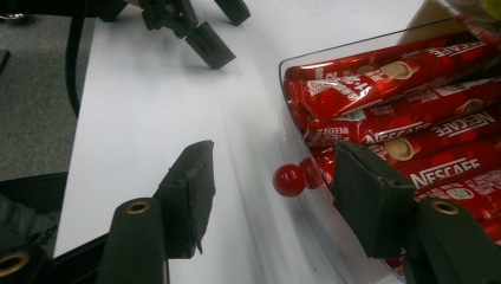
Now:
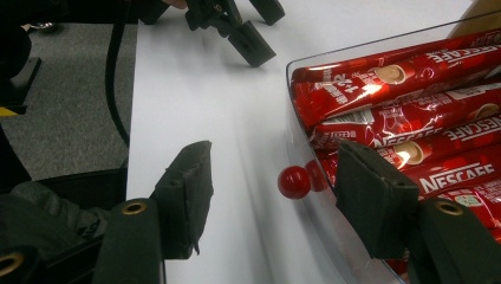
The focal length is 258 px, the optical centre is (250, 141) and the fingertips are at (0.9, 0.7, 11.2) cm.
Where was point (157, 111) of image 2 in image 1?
[109, 113]
